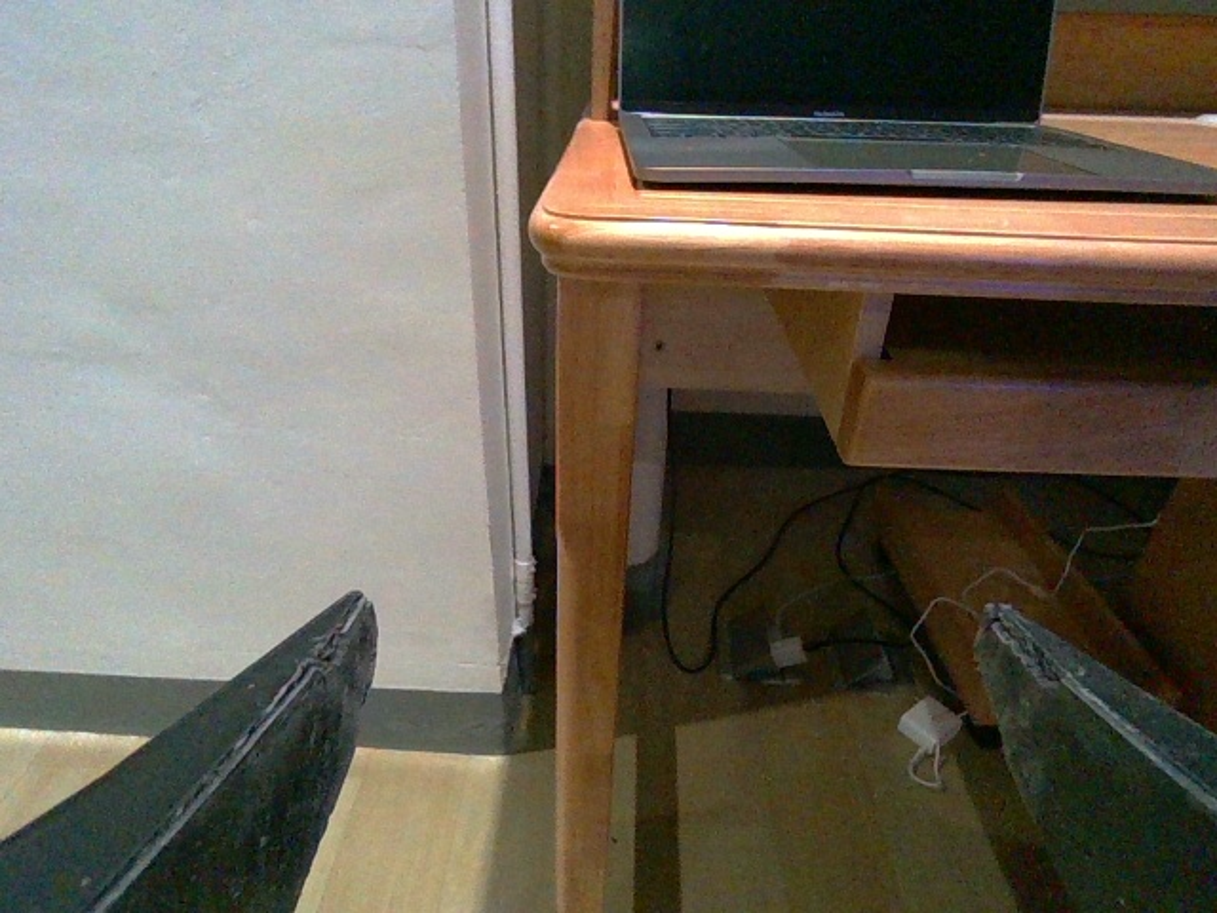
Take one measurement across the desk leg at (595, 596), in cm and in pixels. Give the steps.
True span ≈ 3.7 cm
Endpoints: (557, 596), (621, 597)
Apparent span = √((621 - 557)² + (597 - 596)²) = 64 px
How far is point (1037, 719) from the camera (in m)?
0.088
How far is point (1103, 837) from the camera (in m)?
0.079
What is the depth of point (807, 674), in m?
1.054
